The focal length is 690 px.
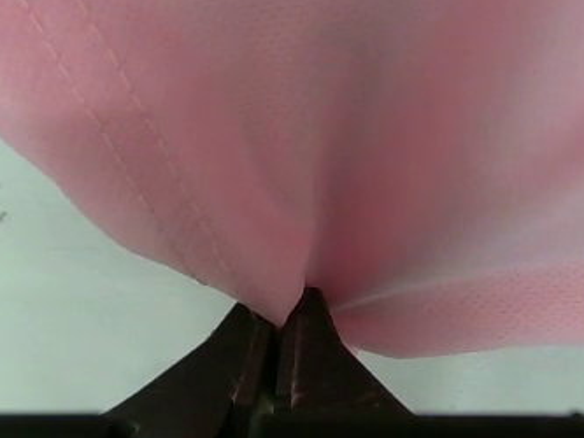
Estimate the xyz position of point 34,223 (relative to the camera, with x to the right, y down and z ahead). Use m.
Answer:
(-0.060, 0.001, 0.161)

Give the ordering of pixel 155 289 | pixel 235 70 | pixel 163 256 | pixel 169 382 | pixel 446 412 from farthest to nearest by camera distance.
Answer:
pixel 446 412, pixel 155 289, pixel 163 256, pixel 235 70, pixel 169 382

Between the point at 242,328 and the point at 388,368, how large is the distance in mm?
85

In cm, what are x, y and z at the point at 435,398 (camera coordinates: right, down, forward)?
(4.2, 5.2, 19.9)

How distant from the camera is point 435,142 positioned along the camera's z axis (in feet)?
0.38

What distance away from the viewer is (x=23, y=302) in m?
0.19

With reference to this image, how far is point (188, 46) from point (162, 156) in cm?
2.3

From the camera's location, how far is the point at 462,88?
0.355ft

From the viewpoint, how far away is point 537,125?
0.11 metres

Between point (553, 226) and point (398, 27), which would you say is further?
point (553, 226)

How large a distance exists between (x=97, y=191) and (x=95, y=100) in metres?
0.02

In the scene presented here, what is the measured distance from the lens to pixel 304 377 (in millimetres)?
92

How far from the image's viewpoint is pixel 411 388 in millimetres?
196

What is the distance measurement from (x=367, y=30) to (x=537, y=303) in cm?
7.6

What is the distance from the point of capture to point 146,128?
12.3cm

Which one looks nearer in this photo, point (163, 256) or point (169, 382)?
point (169, 382)

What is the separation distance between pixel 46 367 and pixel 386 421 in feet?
0.69

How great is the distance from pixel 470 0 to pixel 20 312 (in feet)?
0.51

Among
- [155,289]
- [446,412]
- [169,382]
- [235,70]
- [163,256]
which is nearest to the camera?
[169,382]

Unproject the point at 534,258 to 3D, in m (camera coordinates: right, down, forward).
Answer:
(0.048, 0.008, 0.136)

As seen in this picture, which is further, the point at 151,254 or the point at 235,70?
the point at 151,254

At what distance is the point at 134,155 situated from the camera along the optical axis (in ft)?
0.42

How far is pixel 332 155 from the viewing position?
0.12m
